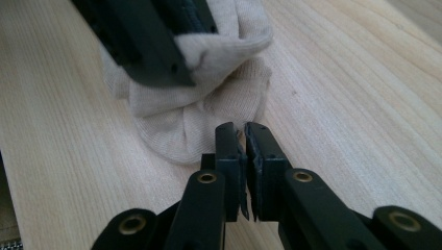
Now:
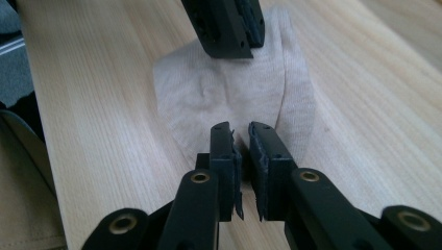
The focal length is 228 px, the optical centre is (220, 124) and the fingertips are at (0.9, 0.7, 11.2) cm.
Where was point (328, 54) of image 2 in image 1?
[296, 13]
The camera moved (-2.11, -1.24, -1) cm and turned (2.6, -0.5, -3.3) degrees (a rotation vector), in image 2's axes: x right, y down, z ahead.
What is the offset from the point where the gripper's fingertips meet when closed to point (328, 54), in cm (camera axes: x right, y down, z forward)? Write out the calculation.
In image 1: (296, 13)
Lens distortion: small
Corrected for the turn = (296, 13) rotated by (-2.6, 0.5, 3.3) degrees = (303, 30)
Disparity in x = 303 - 328 = -25 px
Pixels from centre = 303 - 220 = 83 px
Depth = (focal length * move right - pixels from centre * move ahead) / disparity = (228 * (-2.11) - 83 * (-1)) / (-25) = (-481.08 - (-83)) / (-25) = -398.08 / (-25) = 15.9 cm
Right of the camera = (x - centre x) * depth / focal length = (328 - 220) * 15.9 / 228 = 7.5 cm
Down from the camera = (y - centre y) * depth / focal length = (54 - 124) * 15.9 / 228 = -4.9 cm
Offset = (right, down, depth) - fingertips = (7.5, -4.9, 15.9) - (0.9, 0.7, 11.2) = (6.6, -5.6, 4.7) cm
Would the fingertips close on that exact spot? no
